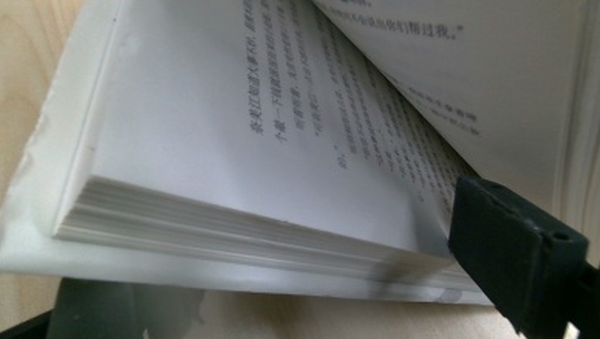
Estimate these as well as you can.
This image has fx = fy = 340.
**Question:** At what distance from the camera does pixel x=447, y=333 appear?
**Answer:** about 14.4 centimetres

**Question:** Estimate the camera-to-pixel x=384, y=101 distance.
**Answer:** about 12.5 centimetres

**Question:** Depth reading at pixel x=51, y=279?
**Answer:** about 10.2 centimetres

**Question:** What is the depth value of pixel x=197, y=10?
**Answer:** about 7.8 centimetres

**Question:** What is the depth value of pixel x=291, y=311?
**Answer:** about 12.3 centimetres

